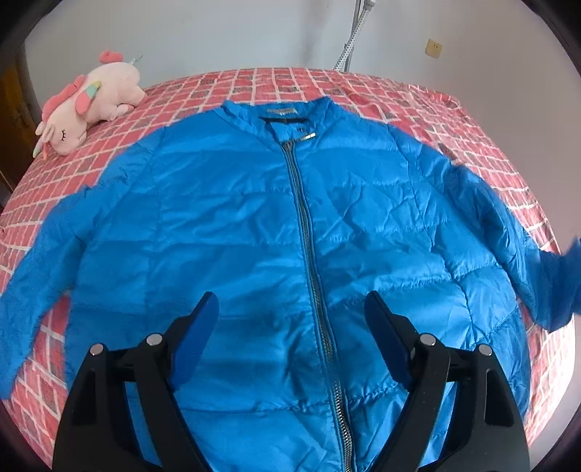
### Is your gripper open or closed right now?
It is open.

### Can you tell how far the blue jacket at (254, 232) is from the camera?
approx. 0.180 metres

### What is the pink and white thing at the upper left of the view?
It is a plush toy.

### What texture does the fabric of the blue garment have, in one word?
Quilted

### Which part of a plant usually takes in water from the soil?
The roots

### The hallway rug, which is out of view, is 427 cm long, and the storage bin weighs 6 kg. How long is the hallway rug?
The hallway rug is 427 cm long.

